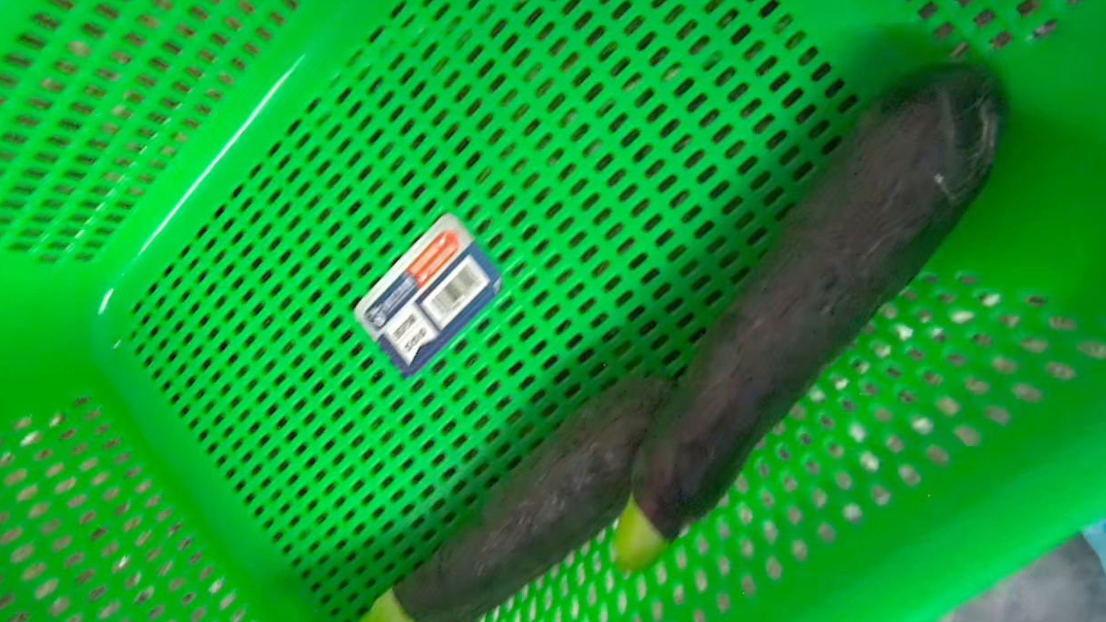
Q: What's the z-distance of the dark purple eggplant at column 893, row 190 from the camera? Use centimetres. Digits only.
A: 17.2
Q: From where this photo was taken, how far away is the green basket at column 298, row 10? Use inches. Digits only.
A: 8.6
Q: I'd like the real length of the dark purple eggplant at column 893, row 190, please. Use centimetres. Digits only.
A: 16.7
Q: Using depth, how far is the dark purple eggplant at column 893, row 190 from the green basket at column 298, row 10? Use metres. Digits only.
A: 0.203
